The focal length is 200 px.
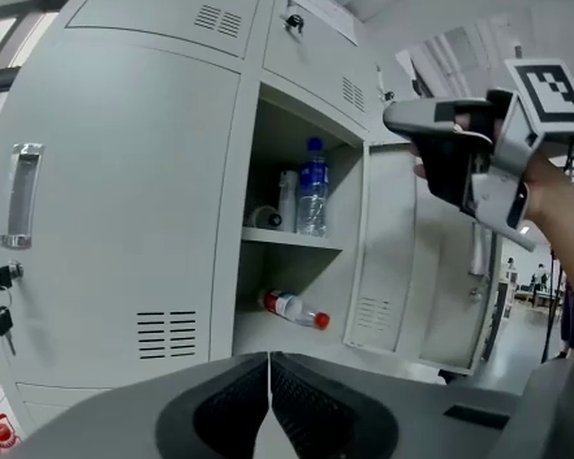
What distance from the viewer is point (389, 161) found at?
37.5cm

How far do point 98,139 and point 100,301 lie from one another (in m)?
0.168

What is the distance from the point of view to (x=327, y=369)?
0.074 m

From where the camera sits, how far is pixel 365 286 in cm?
37.3

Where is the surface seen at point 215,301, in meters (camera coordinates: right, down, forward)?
(-0.085, 0.085, 0.214)

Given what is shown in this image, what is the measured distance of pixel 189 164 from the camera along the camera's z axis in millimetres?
202

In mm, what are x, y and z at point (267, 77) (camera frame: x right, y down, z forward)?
(-24, -231, 264)

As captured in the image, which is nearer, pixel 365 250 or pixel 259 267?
pixel 365 250

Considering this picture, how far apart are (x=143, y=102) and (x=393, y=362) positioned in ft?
2.722

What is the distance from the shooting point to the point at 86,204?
139 mm

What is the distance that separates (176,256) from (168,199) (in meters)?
0.063

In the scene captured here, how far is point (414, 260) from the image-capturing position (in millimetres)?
322

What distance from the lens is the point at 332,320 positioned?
41.7 centimetres

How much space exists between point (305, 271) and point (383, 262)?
220mm

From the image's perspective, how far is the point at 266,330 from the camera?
1.266 feet

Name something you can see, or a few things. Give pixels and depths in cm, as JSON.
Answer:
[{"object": "open locker", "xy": [298, 241], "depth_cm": 35.7}]

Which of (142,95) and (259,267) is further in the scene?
(259,267)

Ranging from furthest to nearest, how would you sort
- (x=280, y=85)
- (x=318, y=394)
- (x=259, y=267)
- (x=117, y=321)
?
1. (x=259, y=267)
2. (x=280, y=85)
3. (x=117, y=321)
4. (x=318, y=394)
